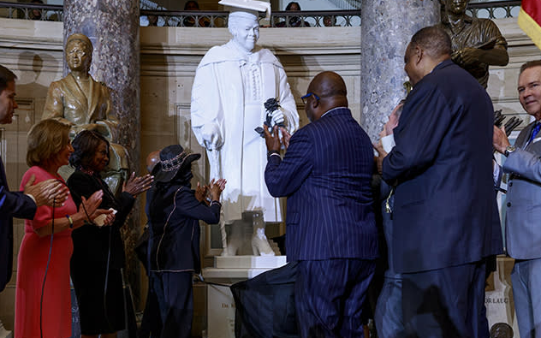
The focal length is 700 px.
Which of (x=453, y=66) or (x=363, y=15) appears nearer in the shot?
(x=453, y=66)

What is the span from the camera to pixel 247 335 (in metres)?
5.48

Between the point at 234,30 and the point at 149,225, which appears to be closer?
the point at 149,225

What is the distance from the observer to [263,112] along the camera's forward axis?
20.7 feet

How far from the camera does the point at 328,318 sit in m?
3.38

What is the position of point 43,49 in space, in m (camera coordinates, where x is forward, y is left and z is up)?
(7.63, 2.51, 1.32)

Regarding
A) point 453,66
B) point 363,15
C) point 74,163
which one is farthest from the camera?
point 363,15

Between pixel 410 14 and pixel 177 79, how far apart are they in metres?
2.73

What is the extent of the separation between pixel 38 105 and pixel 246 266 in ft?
10.8

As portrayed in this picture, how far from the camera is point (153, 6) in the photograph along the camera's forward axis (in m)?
11.2

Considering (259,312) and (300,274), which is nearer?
(300,274)

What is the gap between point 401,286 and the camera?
3.30 meters

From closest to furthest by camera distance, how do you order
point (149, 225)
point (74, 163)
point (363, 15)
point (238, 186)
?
point (74, 163) < point (149, 225) < point (238, 186) < point (363, 15)

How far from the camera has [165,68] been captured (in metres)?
7.96

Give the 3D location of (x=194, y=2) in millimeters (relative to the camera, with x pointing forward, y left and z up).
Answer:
(10062, 1098, 2420)

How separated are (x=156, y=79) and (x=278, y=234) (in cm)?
234

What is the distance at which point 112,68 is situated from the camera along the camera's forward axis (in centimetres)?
683

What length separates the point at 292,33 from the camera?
8.03m

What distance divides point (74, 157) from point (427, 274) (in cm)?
206

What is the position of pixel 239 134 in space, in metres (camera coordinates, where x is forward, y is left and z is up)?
(6.22, 0.28, 0.31)

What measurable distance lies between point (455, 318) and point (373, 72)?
4436mm

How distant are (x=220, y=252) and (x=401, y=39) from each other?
2898mm

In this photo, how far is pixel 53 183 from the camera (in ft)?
10.1
